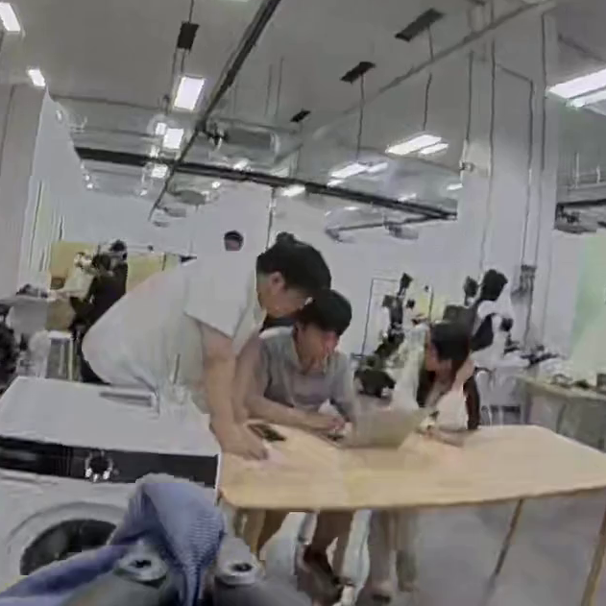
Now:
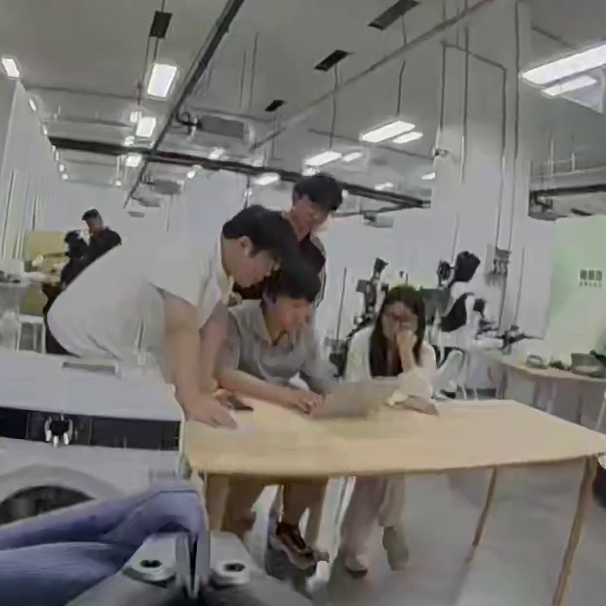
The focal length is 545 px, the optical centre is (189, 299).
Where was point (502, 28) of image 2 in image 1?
[529, 40]
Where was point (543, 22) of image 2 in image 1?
[569, 34]
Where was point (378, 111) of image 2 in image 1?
[405, 124]
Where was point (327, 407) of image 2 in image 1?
[357, 436]
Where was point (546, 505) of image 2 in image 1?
[570, 531]
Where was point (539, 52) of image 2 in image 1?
[566, 65]
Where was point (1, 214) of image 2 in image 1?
[28, 226]
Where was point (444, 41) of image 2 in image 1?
[471, 54]
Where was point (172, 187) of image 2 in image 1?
[197, 198]
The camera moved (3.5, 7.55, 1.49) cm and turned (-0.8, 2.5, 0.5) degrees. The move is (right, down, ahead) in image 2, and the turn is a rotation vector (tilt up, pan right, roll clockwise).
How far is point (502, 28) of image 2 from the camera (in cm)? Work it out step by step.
In image 1: (529, 40)
Lens distortion: too large to triangulate
Depth ≈ 567.8 cm
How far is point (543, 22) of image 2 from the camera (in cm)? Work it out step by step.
In image 1: (569, 34)
Lens distortion: too large to triangulate
Depth ≈ 551.6 cm
